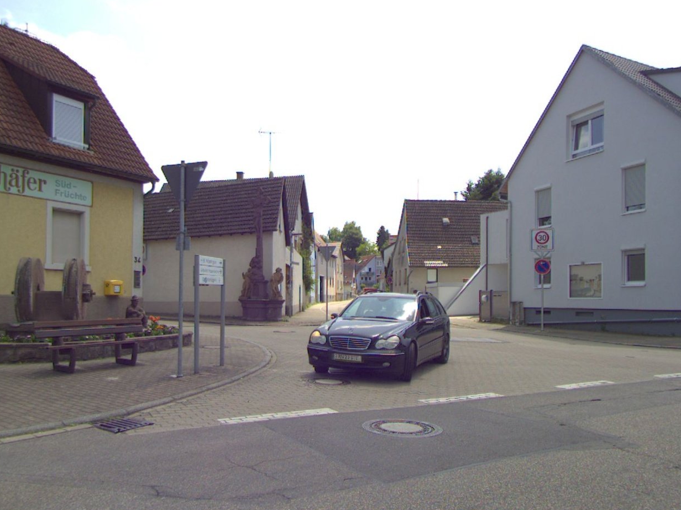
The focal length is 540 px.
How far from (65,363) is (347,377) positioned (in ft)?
14.5

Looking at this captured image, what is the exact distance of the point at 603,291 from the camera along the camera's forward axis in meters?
22.6

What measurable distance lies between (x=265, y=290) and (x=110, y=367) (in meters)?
16.1

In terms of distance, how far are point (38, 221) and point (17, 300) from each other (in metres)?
5.00

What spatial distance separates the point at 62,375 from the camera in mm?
7444

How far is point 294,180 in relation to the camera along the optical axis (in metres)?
46.0

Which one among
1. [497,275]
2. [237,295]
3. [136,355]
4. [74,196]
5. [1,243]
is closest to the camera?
[136,355]

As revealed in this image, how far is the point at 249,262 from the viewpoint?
79.8 ft

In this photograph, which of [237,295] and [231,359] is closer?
[231,359]

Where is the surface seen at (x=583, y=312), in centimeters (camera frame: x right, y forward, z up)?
(991, 2351, -231)

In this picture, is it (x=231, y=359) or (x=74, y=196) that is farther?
(x=74, y=196)

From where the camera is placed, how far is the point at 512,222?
27411mm

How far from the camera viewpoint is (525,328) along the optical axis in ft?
72.9

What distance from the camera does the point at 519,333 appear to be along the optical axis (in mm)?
19090

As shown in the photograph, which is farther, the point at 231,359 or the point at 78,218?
the point at 78,218

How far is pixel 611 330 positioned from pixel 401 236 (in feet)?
96.5

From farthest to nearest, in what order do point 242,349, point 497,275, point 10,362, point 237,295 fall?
point 497,275 → point 237,295 → point 242,349 → point 10,362

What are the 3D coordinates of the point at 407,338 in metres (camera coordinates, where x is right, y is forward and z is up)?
(1.07, 9.08, -1.32)

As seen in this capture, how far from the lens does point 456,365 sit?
34.6 ft

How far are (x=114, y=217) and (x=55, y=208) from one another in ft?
6.14

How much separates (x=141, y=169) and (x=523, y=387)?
13.1m

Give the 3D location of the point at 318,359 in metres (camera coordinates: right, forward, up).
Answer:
(-0.36, 8.67, -1.61)

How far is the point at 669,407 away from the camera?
730 cm
